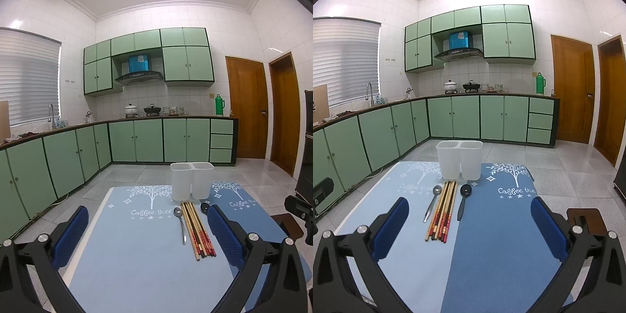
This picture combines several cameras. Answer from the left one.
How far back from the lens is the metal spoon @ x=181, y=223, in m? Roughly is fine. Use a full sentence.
The metal spoon @ x=181, y=223 is at a depth of 0.40 metres.
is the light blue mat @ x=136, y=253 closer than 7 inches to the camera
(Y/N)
N
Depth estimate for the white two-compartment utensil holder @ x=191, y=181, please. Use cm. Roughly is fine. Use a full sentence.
In camera coordinates, the white two-compartment utensil holder @ x=191, y=181 has a depth of 50 centimetres.
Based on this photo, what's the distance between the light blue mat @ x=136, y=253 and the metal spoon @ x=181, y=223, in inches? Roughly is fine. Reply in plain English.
Straight-line distance, the light blue mat @ x=136, y=253 to the metal spoon @ x=181, y=223: 6 inches.
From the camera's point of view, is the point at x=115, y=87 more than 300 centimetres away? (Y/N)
N
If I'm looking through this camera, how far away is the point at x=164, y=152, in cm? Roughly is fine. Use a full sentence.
Measured from the camera, the point at x=164, y=152 is 237 centimetres away.
